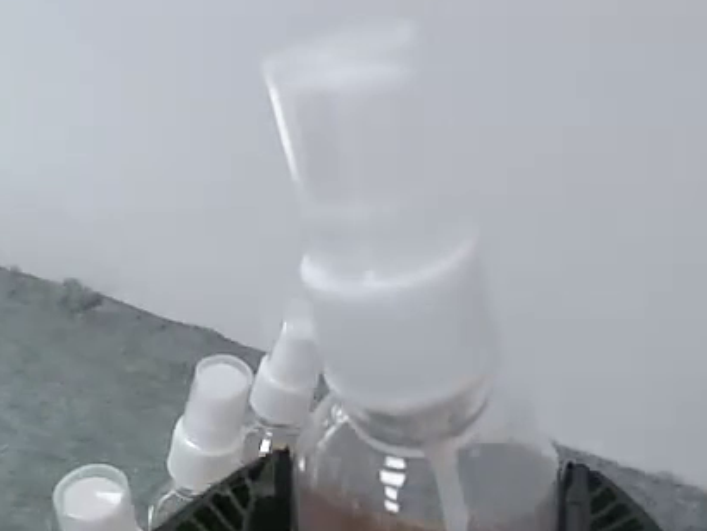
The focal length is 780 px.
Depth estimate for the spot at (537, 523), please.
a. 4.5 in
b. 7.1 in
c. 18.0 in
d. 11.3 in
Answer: a. 4.5 in
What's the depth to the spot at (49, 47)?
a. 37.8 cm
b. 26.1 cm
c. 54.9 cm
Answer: c. 54.9 cm
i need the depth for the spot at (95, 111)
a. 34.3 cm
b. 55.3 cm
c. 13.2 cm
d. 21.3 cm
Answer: b. 55.3 cm
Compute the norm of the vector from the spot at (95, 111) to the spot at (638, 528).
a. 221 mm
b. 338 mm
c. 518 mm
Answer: c. 518 mm
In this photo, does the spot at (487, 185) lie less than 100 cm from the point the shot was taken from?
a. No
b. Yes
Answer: b. Yes
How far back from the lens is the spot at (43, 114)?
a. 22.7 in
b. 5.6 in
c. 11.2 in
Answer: a. 22.7 in
